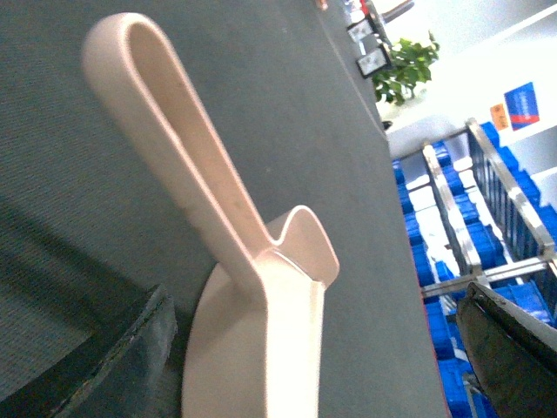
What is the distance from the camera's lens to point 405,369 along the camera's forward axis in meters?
0.552

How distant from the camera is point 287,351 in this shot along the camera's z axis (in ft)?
0.921

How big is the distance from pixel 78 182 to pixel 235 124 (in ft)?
0.650

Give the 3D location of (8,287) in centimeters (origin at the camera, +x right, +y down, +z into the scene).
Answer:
(-11.0, 2.8, 13.7)

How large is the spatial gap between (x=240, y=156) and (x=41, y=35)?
178 millimetres

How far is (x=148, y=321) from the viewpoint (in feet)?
0.286

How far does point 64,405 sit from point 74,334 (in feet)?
0.351

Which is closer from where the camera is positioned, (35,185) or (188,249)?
(35,185)

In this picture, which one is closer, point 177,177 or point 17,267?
point 177,177

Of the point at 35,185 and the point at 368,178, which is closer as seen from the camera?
the point at 35,185

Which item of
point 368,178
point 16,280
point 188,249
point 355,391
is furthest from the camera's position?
point 368,178

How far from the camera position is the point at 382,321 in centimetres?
54.0

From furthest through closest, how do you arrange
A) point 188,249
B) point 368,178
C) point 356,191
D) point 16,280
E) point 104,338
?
point 368,178
point 356,191
point 188,249
point 16,280
point 104,338

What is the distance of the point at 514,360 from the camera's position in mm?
81

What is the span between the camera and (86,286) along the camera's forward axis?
16.3 cm

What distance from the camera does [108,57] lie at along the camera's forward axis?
91 mm

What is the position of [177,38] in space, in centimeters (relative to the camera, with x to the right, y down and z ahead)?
(-9.8, -16.2, 31.5)

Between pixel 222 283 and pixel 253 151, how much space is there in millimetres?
191

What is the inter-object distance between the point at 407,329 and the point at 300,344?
0.428 m

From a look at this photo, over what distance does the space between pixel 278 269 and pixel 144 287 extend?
137mm

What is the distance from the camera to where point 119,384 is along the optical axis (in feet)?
0.246

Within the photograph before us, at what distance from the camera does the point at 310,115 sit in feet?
1.970

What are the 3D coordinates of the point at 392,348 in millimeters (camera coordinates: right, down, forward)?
(161, 202, 533)
